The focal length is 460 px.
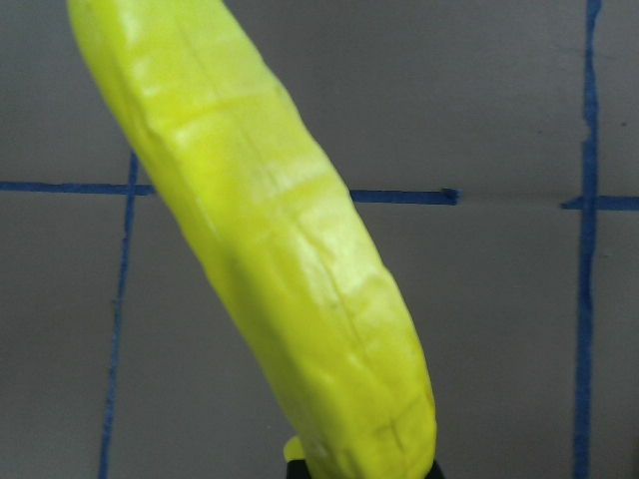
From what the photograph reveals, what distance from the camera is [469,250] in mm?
353

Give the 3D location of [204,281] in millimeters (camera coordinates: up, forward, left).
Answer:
(-40, 419, 106)

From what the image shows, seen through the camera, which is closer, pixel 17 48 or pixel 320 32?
pixel 320 32

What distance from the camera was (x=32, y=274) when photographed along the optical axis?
0.48 m

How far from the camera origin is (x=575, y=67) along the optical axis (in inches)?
13.47

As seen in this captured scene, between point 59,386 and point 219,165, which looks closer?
point 219,165

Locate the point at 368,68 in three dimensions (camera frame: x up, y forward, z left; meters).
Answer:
(0.143, 0.390, -0.041)

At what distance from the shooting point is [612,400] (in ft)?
1.04

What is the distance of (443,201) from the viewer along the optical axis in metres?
0.36

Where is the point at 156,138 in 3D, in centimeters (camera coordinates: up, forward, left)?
(2.2, 10.2, 3.6)

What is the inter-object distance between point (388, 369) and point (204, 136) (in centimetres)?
6.8

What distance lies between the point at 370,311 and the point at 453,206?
0.890ft

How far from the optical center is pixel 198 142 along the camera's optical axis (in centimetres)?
10.2

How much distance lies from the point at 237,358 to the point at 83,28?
33.4 centimetres

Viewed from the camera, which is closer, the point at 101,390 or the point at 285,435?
the point at 285,435

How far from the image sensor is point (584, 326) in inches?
12.81

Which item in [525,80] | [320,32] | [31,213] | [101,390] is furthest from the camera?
[31,213]

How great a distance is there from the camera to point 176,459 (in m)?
0.41

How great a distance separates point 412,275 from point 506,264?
0.07 metres

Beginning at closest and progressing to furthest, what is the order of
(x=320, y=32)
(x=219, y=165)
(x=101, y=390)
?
1. (x=219, y=165)
2. (x=320, y=32)
3. (x=101, y=390)

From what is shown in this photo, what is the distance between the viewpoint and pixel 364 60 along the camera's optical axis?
15.42 inches

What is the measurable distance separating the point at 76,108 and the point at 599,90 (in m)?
0.48
